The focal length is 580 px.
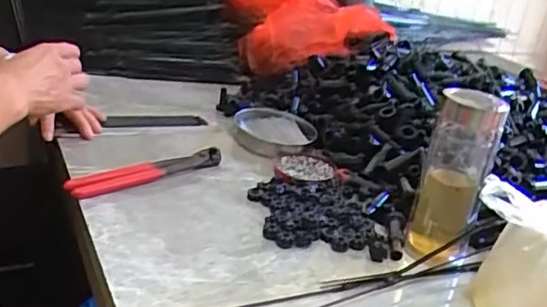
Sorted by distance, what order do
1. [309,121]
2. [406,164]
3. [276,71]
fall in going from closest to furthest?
1. [406,164]
2. [309,121]
3. [276,71]

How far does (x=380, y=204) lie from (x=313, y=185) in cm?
8.5

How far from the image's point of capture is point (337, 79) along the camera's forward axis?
3.203 feet

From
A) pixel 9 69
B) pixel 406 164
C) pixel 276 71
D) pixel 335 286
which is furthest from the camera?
pixel 276 71

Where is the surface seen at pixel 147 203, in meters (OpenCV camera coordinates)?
(-0.142, 0.056, 0.655)

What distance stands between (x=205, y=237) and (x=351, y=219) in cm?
16.3

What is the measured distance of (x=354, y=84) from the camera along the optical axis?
966 millimetres

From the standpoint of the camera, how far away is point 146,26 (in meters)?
1.062

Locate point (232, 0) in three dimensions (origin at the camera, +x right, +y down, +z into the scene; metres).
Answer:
(-0.095, -0.356, 1.355)

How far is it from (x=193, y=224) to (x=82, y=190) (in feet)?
0.424

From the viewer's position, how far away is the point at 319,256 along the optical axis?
1.968 ft

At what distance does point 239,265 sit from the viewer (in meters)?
0.563

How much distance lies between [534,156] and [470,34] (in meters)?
1.120

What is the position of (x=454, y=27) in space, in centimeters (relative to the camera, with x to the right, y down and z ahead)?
(56.1, -39.1, 180.5)

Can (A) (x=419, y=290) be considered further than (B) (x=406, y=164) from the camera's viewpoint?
No

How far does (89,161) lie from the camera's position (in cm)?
79.1

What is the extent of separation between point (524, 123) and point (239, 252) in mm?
531

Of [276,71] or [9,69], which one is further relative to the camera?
[276,71]

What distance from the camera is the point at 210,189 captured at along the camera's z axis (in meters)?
0.700

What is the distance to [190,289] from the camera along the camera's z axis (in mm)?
519

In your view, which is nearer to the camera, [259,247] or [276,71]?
[259,247]

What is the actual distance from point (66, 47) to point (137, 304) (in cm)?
38.9

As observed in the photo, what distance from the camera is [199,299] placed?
0.509m
